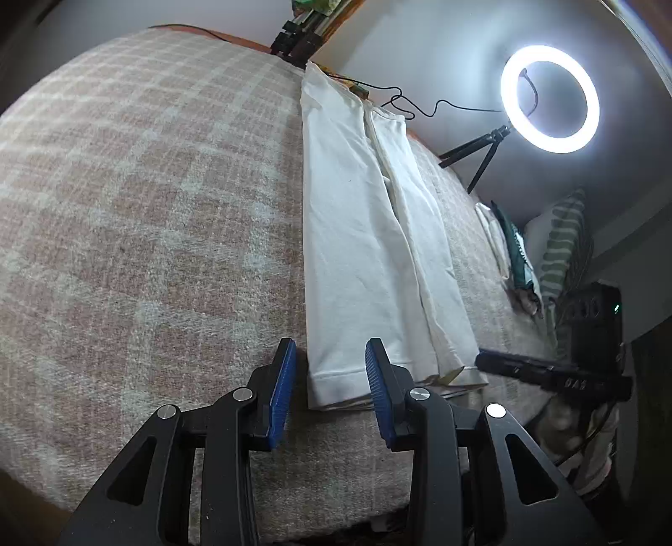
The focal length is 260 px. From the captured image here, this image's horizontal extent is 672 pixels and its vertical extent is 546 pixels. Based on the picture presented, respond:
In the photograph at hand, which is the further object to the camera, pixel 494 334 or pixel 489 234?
pixel 489 234

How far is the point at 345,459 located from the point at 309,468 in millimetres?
22

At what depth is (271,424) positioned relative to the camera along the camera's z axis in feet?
0.22

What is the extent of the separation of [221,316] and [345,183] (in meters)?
0.15

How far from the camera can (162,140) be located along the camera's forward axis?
133 mm

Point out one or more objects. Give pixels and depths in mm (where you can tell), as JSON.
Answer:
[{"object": "striped pillow", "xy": [558, 248]}, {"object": "plaid blanket", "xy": [147, 209], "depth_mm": 111}, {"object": "lit ring light", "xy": [550, 98]}]

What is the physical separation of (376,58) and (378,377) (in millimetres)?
578

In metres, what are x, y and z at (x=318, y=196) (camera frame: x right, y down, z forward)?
(-0.009, -0.061, 0.185)

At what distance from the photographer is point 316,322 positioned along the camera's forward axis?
13.8cm

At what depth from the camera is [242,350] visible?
0.11m

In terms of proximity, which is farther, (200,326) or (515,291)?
(515,291)

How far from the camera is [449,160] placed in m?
0.50

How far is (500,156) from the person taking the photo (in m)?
0.58

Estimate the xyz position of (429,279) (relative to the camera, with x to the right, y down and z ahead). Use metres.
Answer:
(0.091, 0.000, 0.227)

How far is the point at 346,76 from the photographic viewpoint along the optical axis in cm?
42.4

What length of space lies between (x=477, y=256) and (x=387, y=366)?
35.2cm

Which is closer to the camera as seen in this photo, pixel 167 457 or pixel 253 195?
pixel 167 457

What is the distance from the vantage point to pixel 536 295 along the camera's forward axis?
1.489ft
